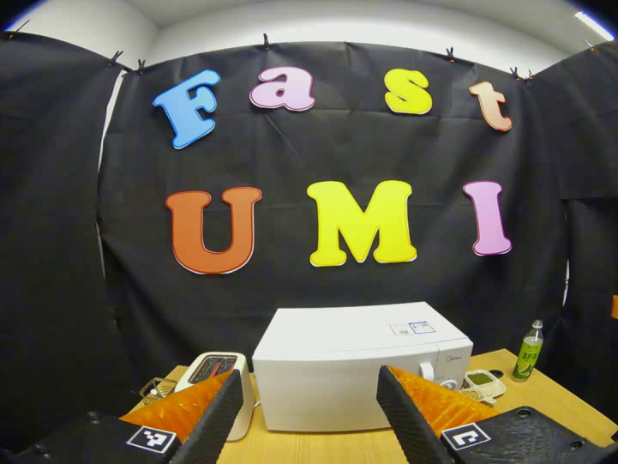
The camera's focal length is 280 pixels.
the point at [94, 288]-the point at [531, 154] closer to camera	the point at [94, 288]
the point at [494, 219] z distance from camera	79.9 centimetres
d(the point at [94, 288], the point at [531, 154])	166.3 centimetres
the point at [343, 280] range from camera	82.6 centimetres
